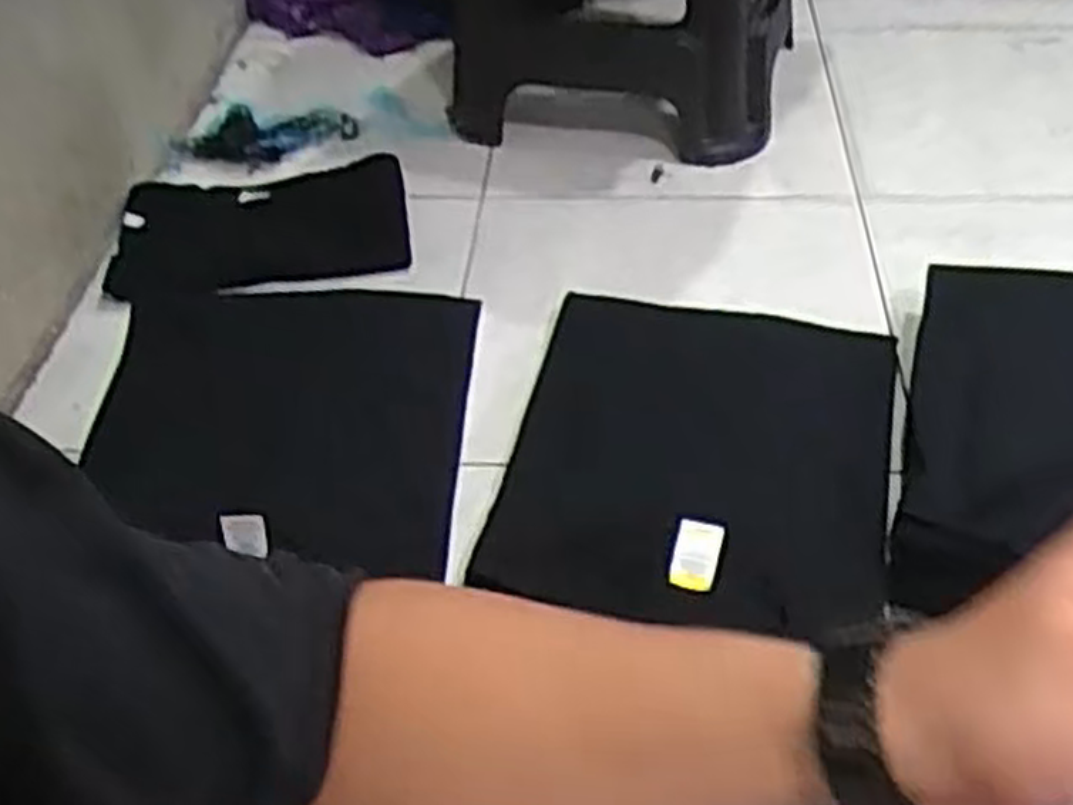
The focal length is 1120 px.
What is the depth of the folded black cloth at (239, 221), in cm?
131.6
